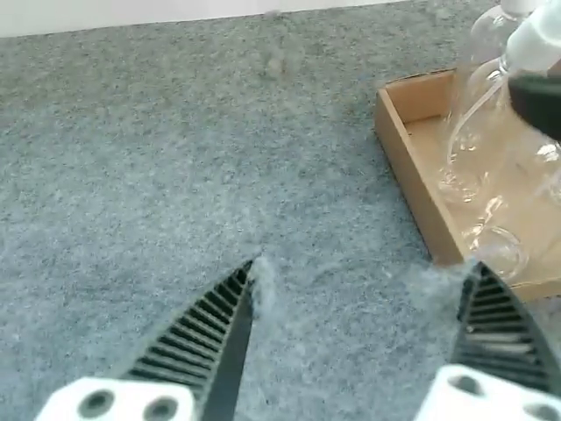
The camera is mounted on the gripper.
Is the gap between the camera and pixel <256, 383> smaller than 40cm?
Yes.
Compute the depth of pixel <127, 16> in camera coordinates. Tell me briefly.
Somewhere near 40.9cm.
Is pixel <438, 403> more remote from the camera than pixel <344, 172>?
No.
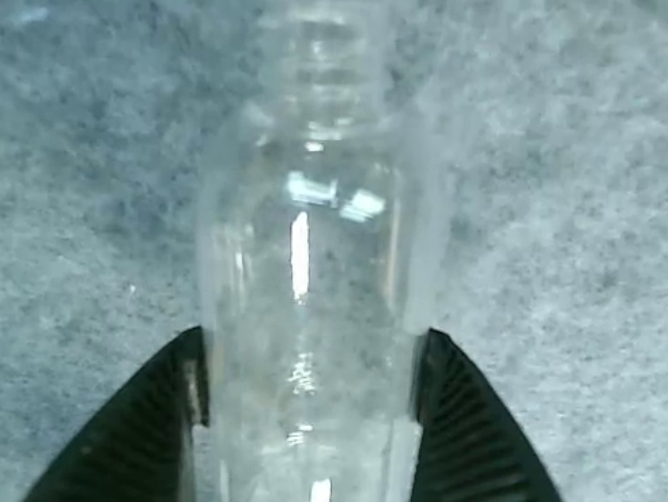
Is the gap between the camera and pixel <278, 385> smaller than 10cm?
No.
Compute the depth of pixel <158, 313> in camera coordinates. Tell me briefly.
Somewhere near 14.0cm.
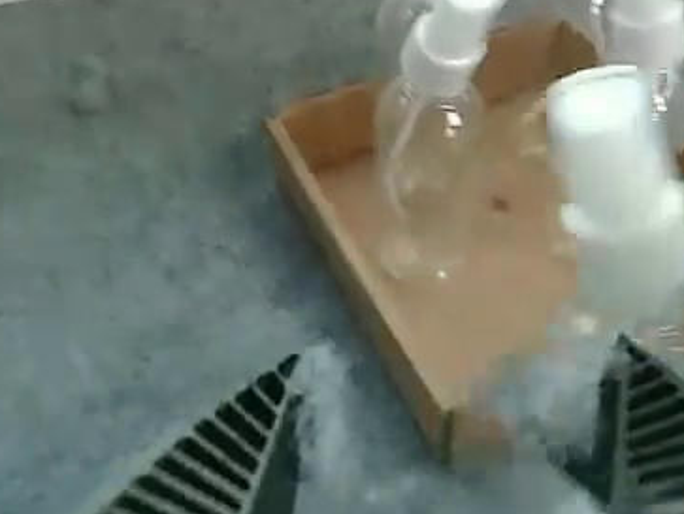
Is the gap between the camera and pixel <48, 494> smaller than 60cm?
Yes.
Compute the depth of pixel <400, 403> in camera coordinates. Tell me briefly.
Somewhere near 32.1cm.
